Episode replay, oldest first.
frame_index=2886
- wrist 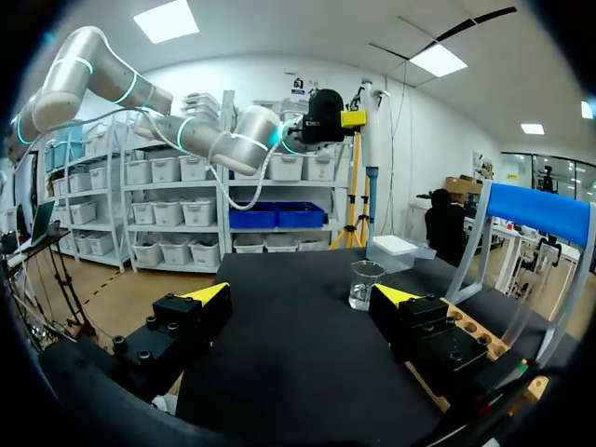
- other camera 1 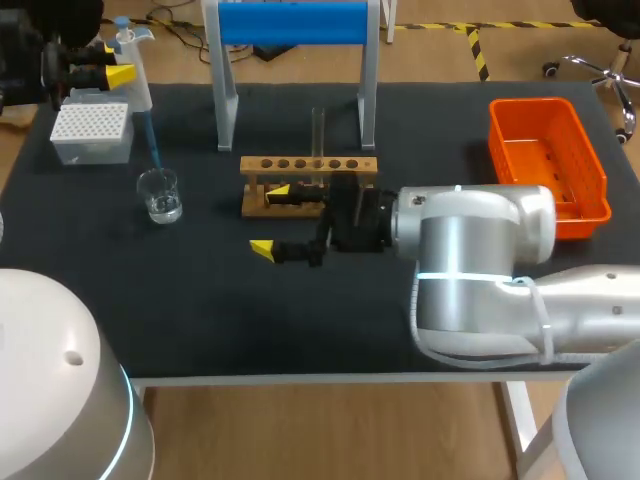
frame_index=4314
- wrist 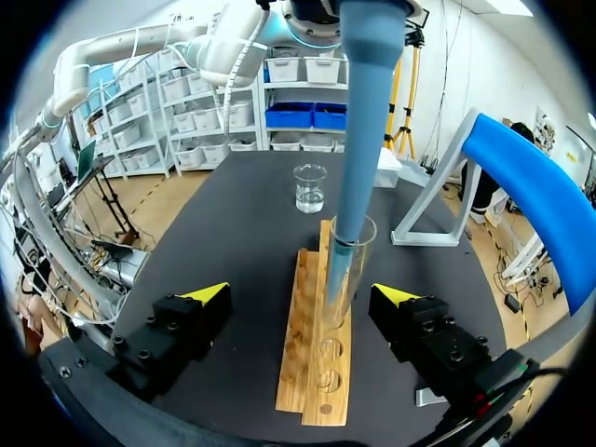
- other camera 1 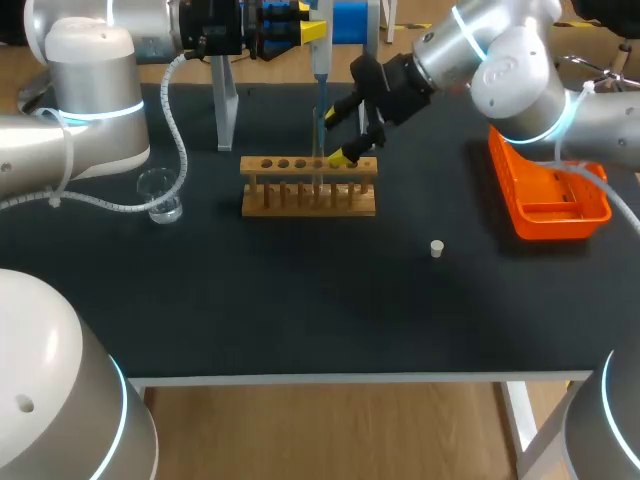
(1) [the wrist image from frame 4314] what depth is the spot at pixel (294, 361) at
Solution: Maybe 19 cm.
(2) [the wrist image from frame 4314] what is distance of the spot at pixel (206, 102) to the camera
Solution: Maybe 194 cm.
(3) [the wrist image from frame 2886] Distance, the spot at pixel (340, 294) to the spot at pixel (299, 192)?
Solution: Straight line: 196 cm.
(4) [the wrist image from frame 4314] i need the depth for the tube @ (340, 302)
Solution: Its depth is about 12 cm.
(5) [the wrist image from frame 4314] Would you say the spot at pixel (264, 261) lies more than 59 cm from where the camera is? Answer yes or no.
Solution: no
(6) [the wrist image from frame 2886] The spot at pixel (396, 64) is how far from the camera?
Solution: It's 178 cm away.
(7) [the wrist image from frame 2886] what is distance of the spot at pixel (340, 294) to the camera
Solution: Looks like 39 cm.
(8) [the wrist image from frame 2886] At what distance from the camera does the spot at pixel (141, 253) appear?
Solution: It's about 150 cm away.
